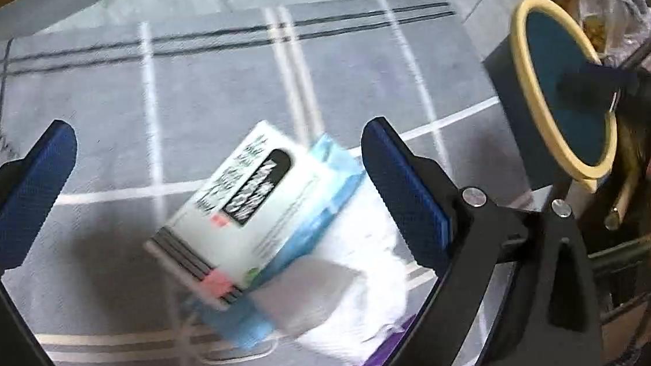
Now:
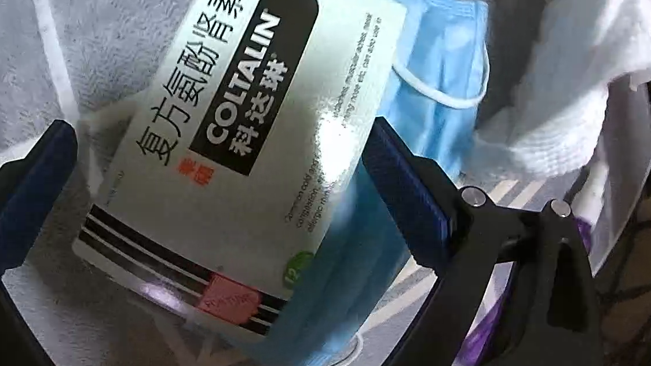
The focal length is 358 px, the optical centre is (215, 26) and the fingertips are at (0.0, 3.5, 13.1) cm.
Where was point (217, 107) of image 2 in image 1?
[236, 196]
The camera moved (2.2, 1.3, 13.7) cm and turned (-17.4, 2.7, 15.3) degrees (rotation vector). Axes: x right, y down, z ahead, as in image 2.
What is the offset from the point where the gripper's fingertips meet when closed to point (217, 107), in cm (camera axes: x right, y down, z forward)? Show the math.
In image 1: (236, 196)
Lens distortion: too large to triangulate
Depth ≈ 10.6 cm
Right of the camera = (x - centre x) * depth / focal length = (217 - 215) * 10.6 / 358 = 0.1 cm
Down from the camera = (y - centre y) * depth / focal length = (107 - 26) * 10.6 / 358 = 2.4 cm
Offset = (right, down, depth) - fingertips = (0.1, 2.4, 10.6) - (0.0, 3.5, 13.1) = (0.1, -1.1, -2.5) cm
If I closed now, would that point be between the fingertips? maybe
